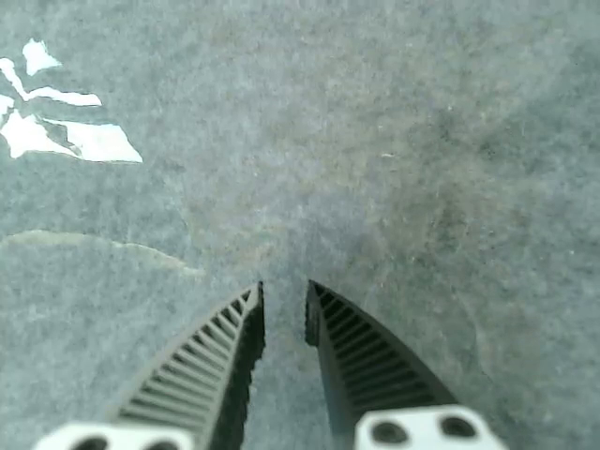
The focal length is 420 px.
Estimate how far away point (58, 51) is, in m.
0.19
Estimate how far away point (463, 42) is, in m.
0.18
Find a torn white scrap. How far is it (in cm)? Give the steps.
Position in the image: (70, 136)
Edge pixels: (92, 161), (94, 124)
Span in the image = sqrt((94 - 92)^2 + (161 - 124)^2) = 37 px
True span ≈ 1.6 cm
Distance = focal length * true span / span in the image = 420 * 1.6 / 37 = 18.2 cm
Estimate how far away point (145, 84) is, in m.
0.18
